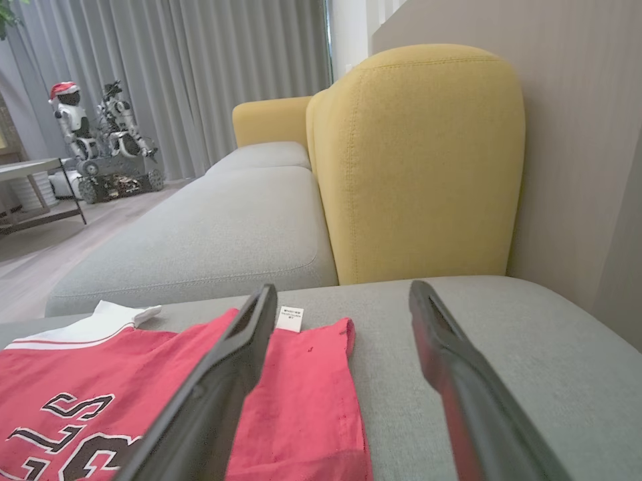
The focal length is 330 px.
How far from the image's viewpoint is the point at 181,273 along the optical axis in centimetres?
62.5

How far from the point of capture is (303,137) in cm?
276.7

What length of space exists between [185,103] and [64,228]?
5.861 feet

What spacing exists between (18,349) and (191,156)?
3630mm

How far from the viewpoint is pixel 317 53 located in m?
3.40

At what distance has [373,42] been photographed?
5.289 ft

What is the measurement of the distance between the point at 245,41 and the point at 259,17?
24.1cm

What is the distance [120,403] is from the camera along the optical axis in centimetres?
27.1

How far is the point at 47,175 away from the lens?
3117 millimetres

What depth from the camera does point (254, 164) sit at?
1735 millimetres

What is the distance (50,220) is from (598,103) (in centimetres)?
277.0

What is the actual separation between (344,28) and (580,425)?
8.649 ft

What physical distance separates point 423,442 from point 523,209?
479mm

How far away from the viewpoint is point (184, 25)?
327.8 cm

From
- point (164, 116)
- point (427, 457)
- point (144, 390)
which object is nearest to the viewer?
point (427, 457)

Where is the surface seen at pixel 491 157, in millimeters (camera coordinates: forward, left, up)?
(497, -260, 126)

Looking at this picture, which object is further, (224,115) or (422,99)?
(224,115)

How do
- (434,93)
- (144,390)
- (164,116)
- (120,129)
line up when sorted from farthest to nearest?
1. (164,116)
2. (120,129)
3. (434,93)
4. (144,390)

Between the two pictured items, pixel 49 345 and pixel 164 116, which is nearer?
pixel 49 345

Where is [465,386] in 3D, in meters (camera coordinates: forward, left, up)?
(0.069, -0.032, -0.032)

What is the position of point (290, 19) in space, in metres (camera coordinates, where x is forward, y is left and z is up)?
(3.294, 0.284, 2.107)

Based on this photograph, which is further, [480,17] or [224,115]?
[224,115]

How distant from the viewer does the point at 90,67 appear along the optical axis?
3.35 metres
